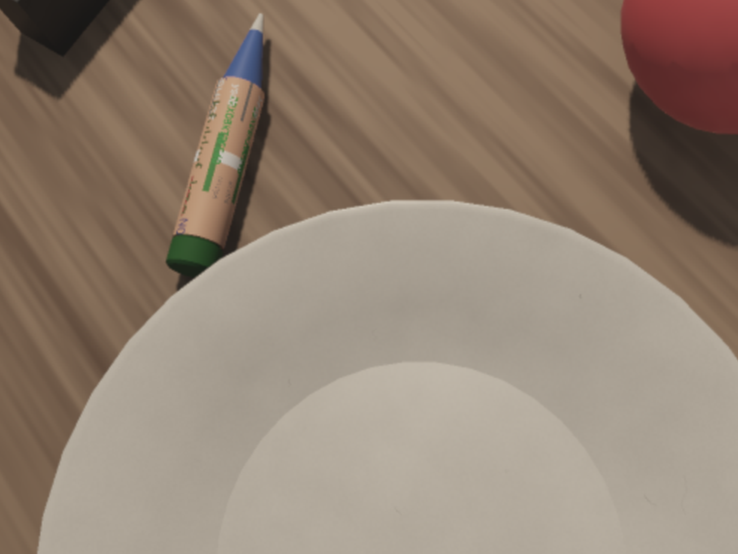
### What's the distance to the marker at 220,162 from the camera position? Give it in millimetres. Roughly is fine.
262 millimeters.

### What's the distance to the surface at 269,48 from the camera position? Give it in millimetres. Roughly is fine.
291 millimeters.

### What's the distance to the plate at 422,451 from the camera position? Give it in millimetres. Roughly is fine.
238 millimeters.

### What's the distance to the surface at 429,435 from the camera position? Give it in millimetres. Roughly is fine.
239 millimeters.

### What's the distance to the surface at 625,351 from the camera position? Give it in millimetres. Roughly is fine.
228 millimeters.

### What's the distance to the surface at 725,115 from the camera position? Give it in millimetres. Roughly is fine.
226 millimeters.

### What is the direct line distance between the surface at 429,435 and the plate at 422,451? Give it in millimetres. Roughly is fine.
5 millimeters.

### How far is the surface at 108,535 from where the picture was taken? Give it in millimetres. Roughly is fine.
228 millimeters.

